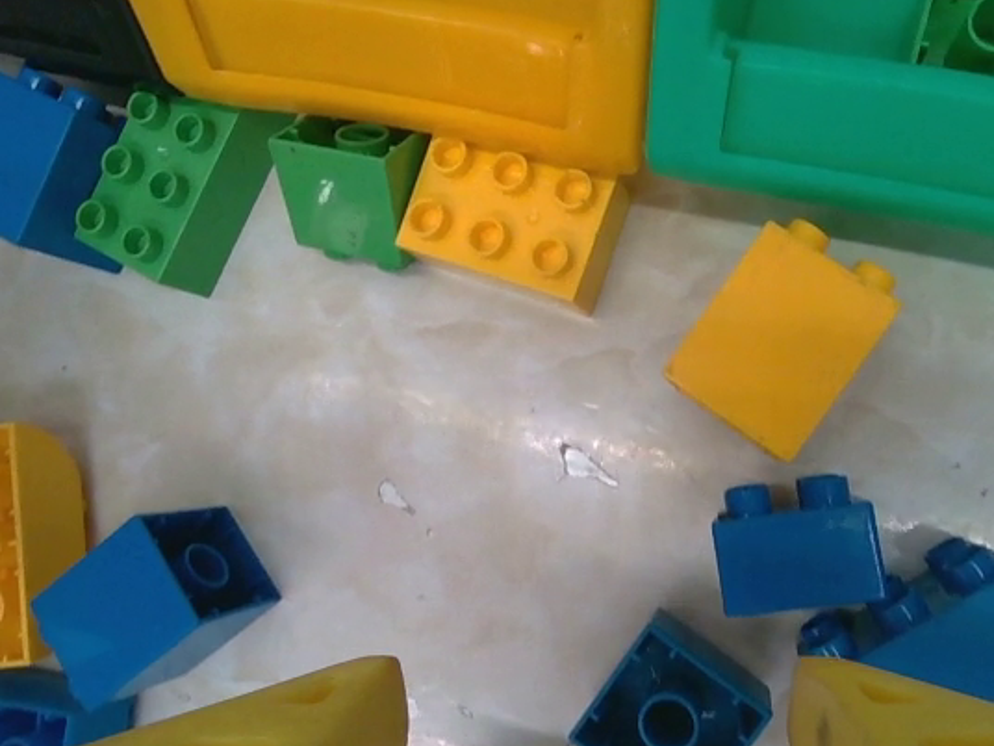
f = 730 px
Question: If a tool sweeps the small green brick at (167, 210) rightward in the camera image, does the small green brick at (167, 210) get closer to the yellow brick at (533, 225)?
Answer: yes

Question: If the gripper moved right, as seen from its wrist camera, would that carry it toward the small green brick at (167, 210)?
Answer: no

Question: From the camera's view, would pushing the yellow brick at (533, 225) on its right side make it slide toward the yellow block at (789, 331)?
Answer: no

